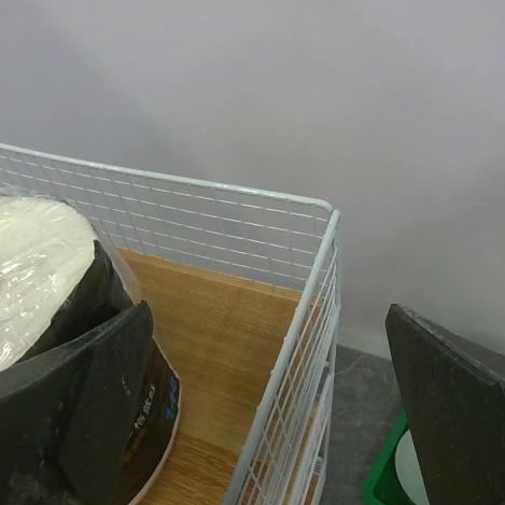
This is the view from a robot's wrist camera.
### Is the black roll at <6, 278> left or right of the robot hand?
left

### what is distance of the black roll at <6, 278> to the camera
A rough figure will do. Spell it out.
thirteen centimetres

